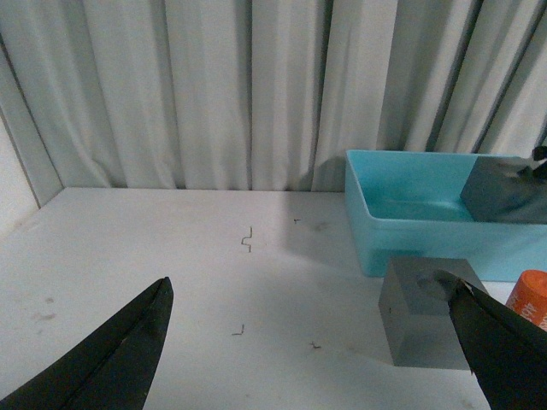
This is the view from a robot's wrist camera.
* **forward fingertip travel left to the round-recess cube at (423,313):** 0.152 meters
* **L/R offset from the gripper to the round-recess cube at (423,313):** right by 0.134 meters
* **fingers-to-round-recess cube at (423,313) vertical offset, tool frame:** down by 0.176 meters
